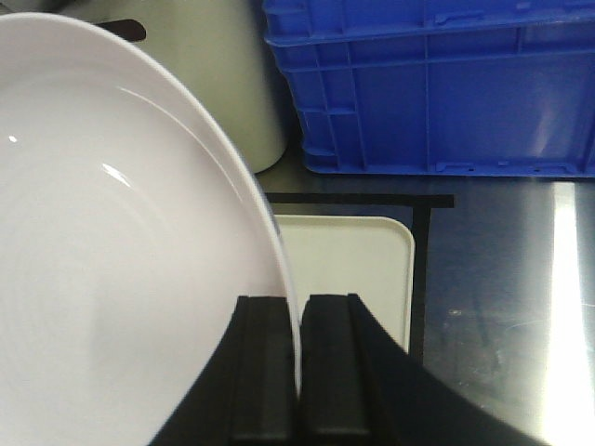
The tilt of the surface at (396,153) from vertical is 0°.
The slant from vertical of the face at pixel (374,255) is 89°.
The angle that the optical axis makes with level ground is 47°.
